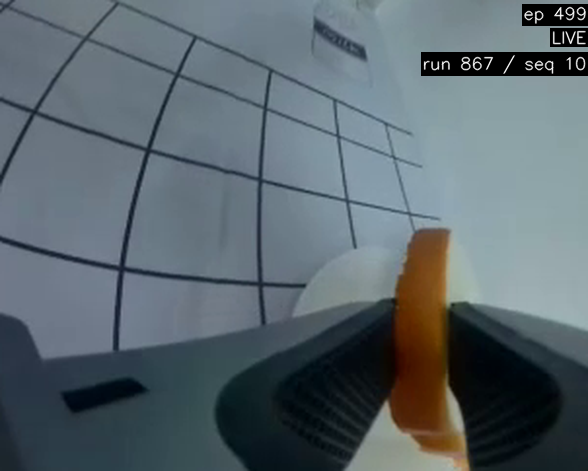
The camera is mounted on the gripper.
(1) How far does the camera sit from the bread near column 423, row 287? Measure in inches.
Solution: Roughly 4 inches
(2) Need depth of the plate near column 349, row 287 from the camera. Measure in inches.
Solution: Roughly 8 inches
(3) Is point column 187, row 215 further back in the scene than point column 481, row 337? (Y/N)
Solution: Y
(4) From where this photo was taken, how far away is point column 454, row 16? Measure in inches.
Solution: Roughly 10 inches
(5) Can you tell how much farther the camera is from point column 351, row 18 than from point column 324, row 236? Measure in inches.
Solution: Roughly 6 inches
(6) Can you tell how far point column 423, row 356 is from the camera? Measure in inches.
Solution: Roughly 4 inches
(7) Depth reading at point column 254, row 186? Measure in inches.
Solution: Roughly 8 inches
